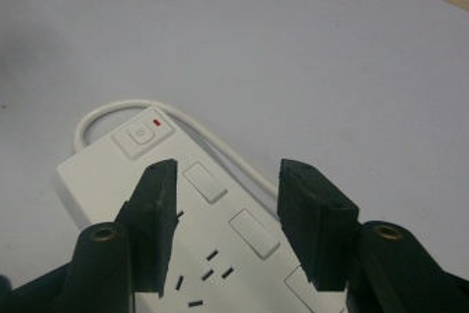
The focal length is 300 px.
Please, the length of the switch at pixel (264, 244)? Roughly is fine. 1 inch
